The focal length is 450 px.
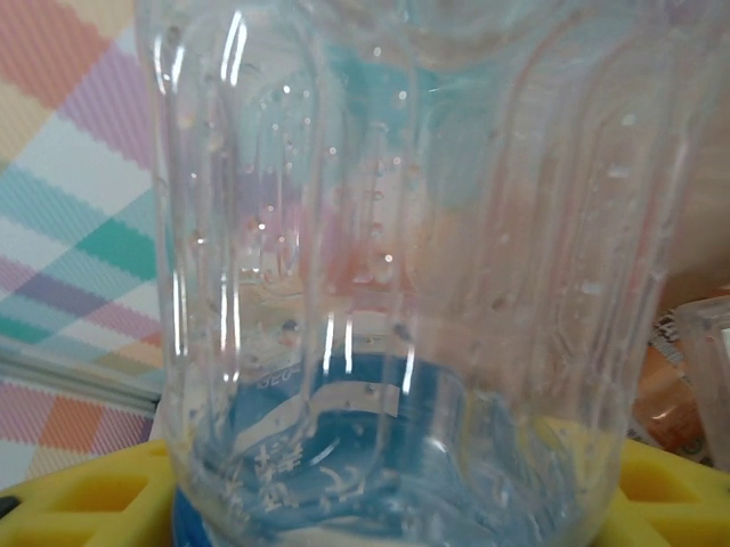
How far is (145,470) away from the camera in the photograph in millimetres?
69

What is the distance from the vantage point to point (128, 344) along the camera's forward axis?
0.702 meters

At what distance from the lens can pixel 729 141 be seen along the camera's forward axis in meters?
0.200

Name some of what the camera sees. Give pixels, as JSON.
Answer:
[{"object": "clear plastic bottle", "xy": [388, 286]}]

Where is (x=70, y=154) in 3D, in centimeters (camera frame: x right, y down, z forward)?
(-23.5, -9.8, 36.1)

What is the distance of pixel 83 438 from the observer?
2.696ft

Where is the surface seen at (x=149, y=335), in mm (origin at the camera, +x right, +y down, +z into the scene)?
(-314, 91, 667)

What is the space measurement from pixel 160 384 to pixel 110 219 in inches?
20.97

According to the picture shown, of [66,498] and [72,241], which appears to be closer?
[66,498]

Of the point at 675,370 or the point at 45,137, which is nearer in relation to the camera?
the point at 675,370

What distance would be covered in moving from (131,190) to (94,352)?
462 mm

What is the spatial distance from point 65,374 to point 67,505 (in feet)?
2.984

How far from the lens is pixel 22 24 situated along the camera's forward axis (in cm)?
27.0

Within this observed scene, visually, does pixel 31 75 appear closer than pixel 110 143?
Yes

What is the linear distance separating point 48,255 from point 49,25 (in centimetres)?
30.1

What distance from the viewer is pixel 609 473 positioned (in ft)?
0.220

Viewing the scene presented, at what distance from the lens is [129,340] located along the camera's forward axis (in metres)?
0.688

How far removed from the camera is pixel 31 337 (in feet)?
2.273
